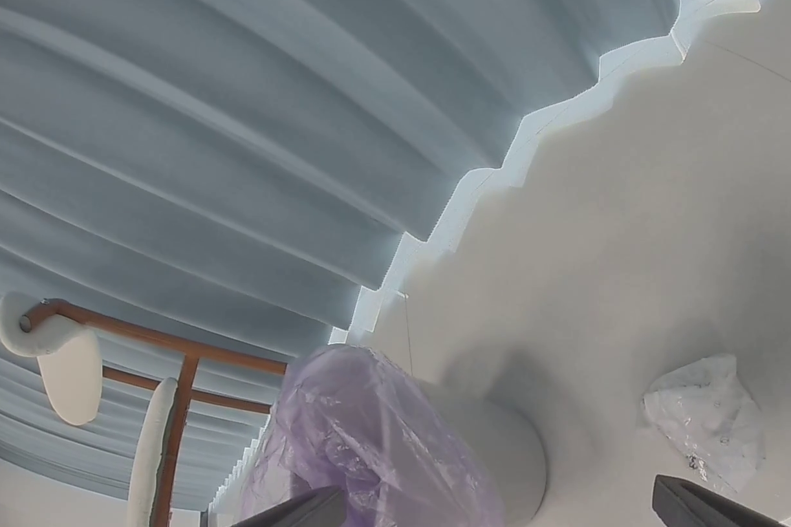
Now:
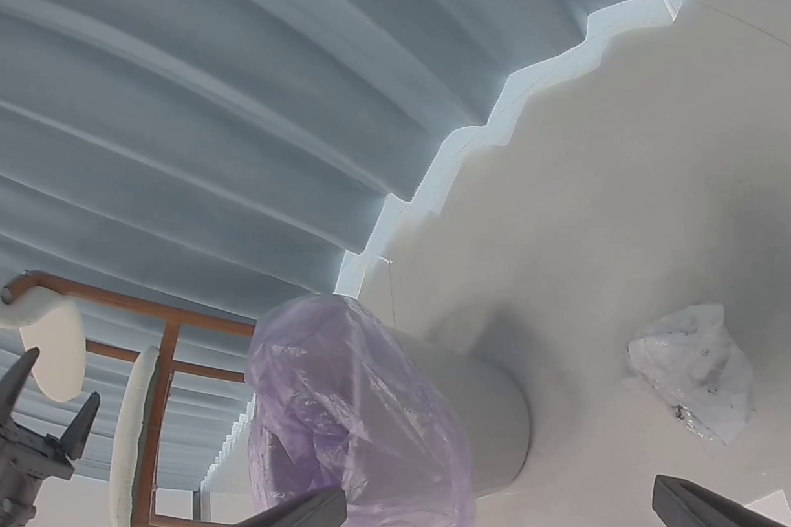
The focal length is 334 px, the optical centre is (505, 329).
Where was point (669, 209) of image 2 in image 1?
[681, 256]
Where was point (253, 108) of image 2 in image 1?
[273, 148]
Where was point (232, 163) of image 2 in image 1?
[252, 200]
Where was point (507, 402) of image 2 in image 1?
[525, 447]
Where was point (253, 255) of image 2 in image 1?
[270, 288]
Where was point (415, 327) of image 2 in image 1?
[431, 365]
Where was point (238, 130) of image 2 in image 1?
[258, 167]
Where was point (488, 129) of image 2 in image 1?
[503, 171]
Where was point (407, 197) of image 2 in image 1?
[423, 237]
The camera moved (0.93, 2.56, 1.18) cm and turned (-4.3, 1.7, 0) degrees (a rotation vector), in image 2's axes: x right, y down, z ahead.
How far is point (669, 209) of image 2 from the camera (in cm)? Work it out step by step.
In image 1: (681, 256)
Lens distortion: too large to triangulate
Depth by eye: about 35.2 cm
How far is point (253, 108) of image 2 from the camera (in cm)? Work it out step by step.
In image 1: (273, 148)
Lens distortion: too large to triangulate
Depth by eye: about 40.5 cm
